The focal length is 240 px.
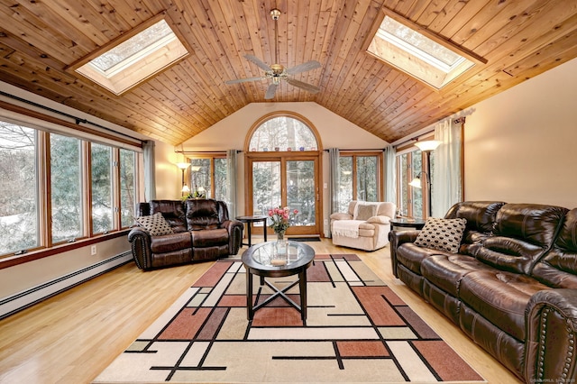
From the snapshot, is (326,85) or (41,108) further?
(326,85)

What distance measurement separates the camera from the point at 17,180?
2.59 metres

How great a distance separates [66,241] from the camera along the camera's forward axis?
122 inches

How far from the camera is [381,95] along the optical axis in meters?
4.09

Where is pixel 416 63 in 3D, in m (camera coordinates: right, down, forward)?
(1.73, -1.73, 3.26)

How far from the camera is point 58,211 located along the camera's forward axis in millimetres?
3041

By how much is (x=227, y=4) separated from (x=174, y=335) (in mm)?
3280

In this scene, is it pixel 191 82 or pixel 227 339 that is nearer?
pixel 227 339

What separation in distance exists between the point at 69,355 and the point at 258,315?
4.68ft

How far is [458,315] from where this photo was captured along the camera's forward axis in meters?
1.94

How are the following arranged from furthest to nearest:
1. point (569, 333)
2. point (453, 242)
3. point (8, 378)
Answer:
point (453, 242) → point (8, 378) → point (569, 333)

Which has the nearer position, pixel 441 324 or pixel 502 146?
pixel 441 324

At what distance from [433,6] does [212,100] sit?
12.6 feet

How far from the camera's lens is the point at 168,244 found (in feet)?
12.2

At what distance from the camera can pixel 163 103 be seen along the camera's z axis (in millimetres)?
4066

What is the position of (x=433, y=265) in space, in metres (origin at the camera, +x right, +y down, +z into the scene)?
(1.37, 0.70, 2.29)

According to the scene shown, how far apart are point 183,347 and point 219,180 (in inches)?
181

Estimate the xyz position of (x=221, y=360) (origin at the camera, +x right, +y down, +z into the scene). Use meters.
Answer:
(-0.47, 1.18, 1.69)

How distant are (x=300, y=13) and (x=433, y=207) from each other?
3.48 metres

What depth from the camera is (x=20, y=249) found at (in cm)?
258

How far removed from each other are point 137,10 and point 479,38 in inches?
131

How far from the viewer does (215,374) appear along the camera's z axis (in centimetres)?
157

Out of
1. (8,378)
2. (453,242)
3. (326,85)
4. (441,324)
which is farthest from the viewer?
(326,85)
